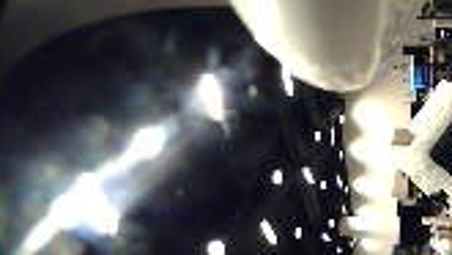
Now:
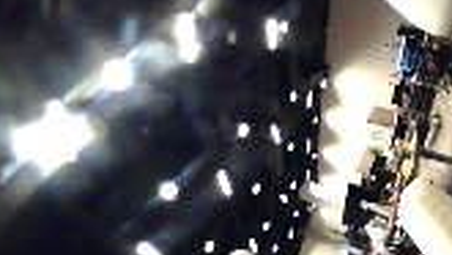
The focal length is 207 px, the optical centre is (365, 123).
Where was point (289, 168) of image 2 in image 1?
[324, 207]
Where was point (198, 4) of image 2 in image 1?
[217, 63]
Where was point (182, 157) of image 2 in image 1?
[223, 214]
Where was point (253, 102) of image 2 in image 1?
[281, 149]
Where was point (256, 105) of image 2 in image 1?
[284, 151]
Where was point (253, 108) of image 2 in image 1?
[282, 154]
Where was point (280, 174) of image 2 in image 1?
[318, 213]
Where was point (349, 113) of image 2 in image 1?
[371, 142]
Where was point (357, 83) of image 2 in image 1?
[373, 111]
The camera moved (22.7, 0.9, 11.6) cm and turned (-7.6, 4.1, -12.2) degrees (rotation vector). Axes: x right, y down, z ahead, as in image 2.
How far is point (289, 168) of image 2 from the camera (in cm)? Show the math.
Same point in image 1: (324, 207)
Lens distortion: too large to triangulate
Estimated depth ≈ 550.9 cm
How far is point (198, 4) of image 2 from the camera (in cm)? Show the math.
Same point in image 1: (217, 63)
Lens distortion: too large to triangulate
Estimated depth ≈ 226.7 cm
